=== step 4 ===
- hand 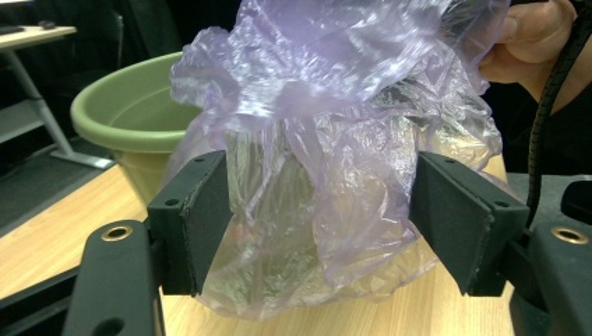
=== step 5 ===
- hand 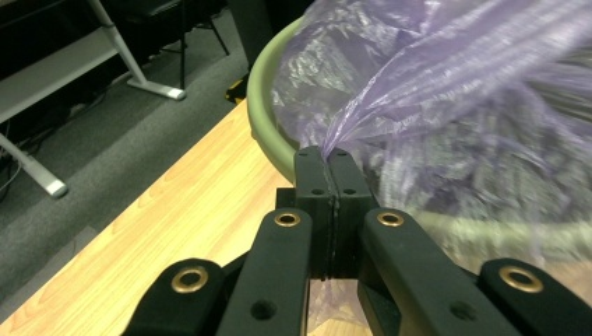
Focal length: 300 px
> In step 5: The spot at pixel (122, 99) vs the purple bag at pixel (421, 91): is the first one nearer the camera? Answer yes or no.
no
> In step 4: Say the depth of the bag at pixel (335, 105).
118 millimetres
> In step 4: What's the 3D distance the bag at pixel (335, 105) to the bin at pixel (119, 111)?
233 millimetres
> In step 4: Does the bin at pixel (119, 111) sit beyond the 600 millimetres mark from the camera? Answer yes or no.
no
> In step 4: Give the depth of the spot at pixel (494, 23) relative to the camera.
163 millimetres
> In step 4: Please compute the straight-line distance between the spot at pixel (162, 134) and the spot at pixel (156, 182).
45 millimetres
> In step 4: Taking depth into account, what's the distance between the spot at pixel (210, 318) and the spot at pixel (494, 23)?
315 millimetres
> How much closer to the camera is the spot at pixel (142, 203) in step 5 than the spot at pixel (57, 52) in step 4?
1455 millimetres
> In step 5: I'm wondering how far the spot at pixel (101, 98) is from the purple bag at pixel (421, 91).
2187 millimetres
